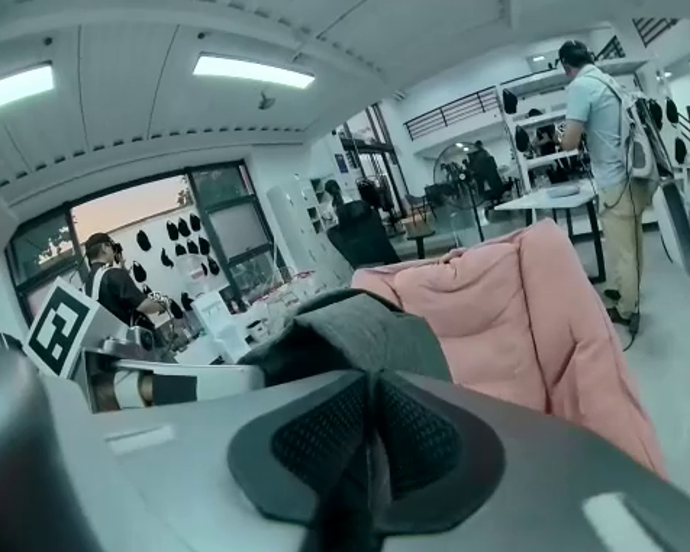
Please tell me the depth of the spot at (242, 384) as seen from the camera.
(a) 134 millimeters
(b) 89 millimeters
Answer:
(a)
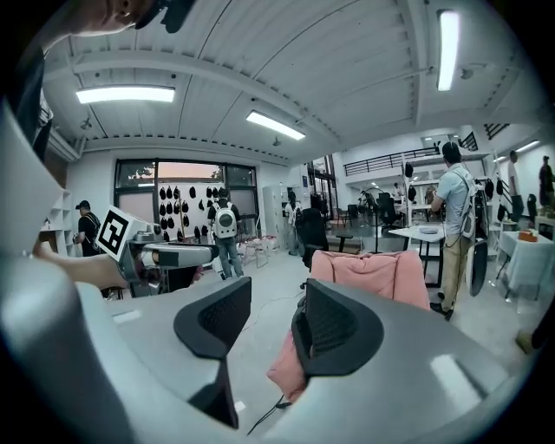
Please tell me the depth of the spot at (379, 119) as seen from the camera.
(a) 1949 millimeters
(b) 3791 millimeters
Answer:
(a)
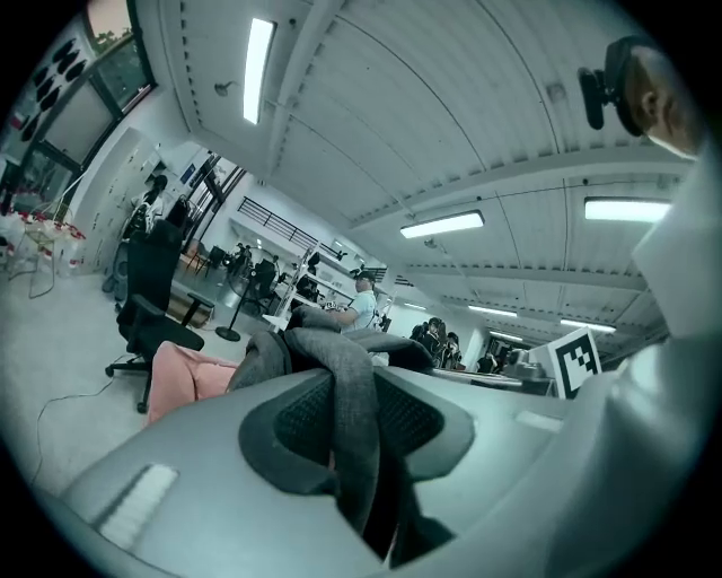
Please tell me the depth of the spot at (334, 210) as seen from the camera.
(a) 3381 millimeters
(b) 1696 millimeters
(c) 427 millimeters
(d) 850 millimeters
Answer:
(a)
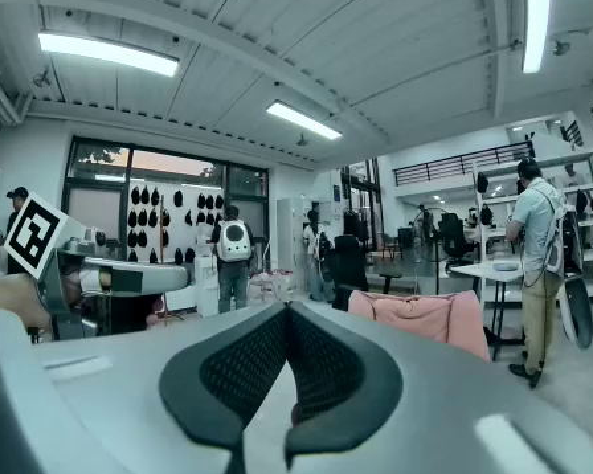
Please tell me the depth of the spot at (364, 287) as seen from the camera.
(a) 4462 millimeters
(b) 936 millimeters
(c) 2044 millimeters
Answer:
(c)
